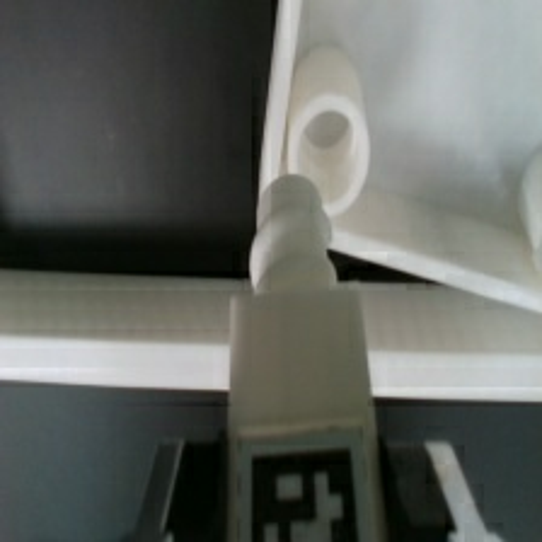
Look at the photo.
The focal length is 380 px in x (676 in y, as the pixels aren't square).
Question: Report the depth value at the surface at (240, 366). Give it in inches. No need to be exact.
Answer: About 3 inches

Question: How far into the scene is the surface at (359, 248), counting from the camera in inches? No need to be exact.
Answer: About 7 inches

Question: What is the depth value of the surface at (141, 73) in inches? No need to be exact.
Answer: About 7 inches

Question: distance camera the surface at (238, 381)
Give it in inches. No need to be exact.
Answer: About 3 inches

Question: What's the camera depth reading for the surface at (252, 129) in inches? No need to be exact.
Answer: About 7 inches

